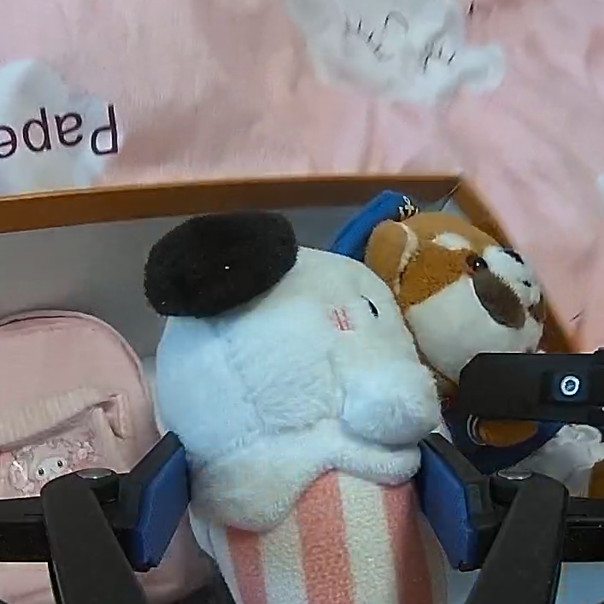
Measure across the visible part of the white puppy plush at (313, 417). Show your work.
True span ≈ 5.7 cm
Opposite edges: (173, 431), (438, 405)
Span in the image = √((438 − 173)² + (431 − 405)²) = 266 px
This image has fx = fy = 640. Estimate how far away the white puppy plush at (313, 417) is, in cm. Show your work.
Depth = focal length × true span / span in the image = 640 × 5.7 / 266 = 13.7 cm
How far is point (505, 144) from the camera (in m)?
0.448
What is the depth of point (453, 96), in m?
0.472
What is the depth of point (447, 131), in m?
0.418
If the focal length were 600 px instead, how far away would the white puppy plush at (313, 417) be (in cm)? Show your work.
Depth = focal length × true span / span in the image = 600 × 5.7 / 266 = 12.9 cm
